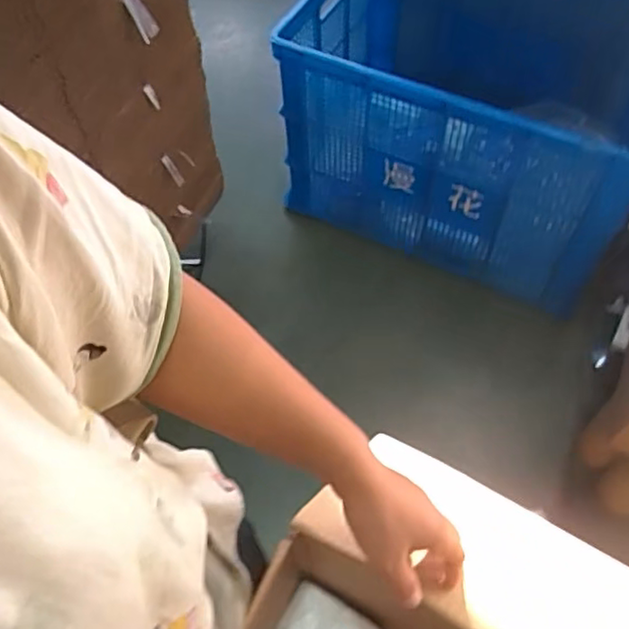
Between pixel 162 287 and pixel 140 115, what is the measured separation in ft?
2.556

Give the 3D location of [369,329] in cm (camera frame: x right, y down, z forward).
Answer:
(13.4, 3.6, 152.1)

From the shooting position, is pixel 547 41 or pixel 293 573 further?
pixel 547 41

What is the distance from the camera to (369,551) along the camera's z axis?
1.333 feet

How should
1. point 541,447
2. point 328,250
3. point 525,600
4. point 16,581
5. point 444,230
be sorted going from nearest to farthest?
point 16,581
point 525,600
point 541,447
point 444,230
point 328,250

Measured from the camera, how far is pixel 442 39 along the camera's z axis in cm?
155.3

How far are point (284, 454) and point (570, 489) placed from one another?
40.07 inches

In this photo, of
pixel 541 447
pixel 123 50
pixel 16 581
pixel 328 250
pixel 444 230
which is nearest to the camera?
pixel 16 581

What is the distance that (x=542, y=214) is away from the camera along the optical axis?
1.315m

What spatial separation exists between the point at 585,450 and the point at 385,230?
662mm

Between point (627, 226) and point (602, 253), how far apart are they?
0.260ft

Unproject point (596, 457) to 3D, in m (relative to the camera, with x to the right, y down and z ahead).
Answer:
(0.553, 0.280, 1.218)

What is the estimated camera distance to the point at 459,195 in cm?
133.5

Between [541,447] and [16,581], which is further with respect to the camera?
[541,447]

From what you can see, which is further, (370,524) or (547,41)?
(547,41)

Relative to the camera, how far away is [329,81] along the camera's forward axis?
48.47 inches

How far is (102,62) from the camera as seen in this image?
88.1 centimetres

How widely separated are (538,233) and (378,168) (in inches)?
15.07

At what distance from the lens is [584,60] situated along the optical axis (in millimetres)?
1460

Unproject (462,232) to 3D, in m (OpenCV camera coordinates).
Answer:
(0.337, -0.188, 1.412)

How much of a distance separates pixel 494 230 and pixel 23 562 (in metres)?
1.312

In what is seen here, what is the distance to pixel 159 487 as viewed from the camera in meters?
0.315

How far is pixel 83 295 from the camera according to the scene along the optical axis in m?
0.261
